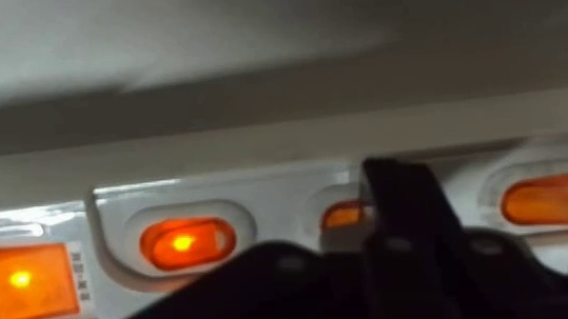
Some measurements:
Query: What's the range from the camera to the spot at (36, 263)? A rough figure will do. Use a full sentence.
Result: The distance between the camera and the spot at (36, 263) comes out to 0.18 m.
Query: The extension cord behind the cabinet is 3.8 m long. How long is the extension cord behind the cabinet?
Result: 3.8 m
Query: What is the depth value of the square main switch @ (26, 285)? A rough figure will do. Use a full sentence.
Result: The square main switch @ (26, 285) is at a depth of 0.18 m.
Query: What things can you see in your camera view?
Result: I can see a pale panel with three oval switches, a boxier switch at the left edge, and part of my dark gripper.
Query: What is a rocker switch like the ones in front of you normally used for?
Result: It is normally used to turn electrical power on or off.
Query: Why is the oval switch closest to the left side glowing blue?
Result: It isn't blue; that oval switch is glowing orange.
